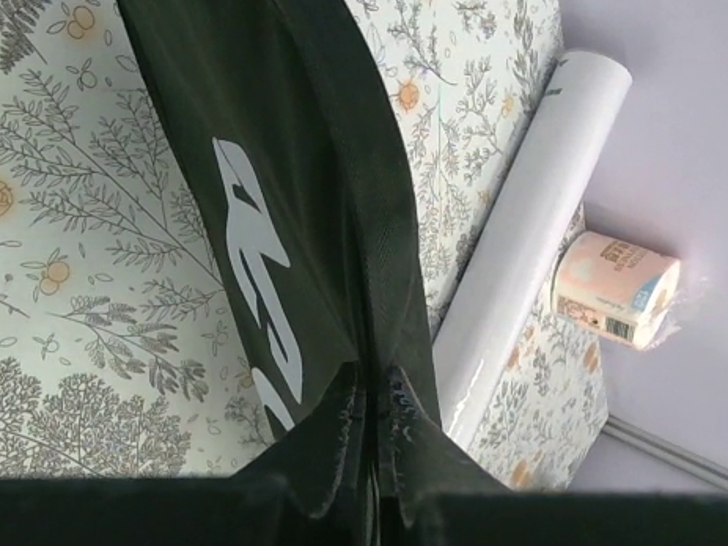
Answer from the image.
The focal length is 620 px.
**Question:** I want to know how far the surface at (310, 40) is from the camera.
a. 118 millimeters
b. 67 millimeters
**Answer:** a

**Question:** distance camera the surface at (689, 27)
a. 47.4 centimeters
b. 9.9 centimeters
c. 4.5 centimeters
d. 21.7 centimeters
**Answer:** a

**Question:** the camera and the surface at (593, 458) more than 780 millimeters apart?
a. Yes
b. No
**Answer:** a

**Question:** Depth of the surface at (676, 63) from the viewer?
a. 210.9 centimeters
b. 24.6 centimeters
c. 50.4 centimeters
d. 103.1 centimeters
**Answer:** c

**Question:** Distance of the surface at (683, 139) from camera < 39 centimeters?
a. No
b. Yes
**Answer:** a

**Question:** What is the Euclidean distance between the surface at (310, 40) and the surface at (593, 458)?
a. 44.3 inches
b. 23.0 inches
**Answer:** a

